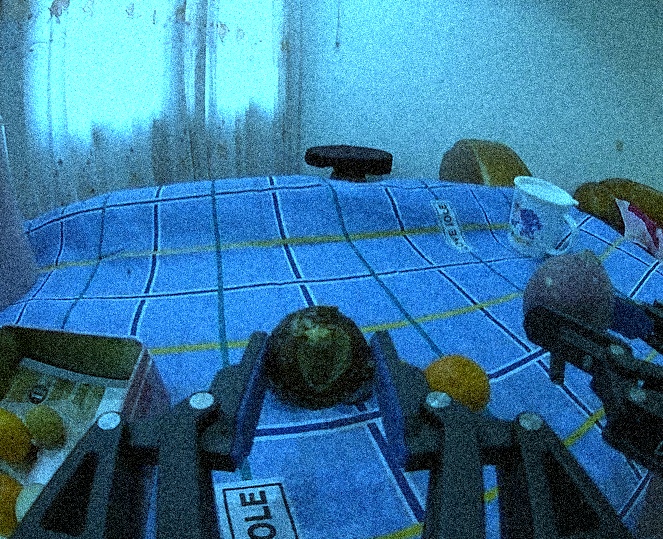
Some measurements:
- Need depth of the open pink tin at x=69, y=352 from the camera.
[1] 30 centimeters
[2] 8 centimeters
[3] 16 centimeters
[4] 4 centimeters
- 3
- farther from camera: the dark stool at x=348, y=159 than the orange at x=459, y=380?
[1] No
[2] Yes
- 2
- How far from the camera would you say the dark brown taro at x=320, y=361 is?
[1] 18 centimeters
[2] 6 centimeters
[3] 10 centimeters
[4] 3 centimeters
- 3
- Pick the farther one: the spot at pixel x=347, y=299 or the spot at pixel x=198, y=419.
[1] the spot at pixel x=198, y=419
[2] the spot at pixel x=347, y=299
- 2
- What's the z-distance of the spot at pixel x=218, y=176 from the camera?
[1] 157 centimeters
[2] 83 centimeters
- 1
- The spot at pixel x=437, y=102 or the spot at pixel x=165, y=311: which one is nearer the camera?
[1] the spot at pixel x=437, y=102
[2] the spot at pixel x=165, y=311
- 2
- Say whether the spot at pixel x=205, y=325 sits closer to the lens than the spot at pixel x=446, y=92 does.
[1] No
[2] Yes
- 2
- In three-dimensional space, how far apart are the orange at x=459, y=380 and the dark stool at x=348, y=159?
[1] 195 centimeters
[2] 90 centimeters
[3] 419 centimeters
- 1
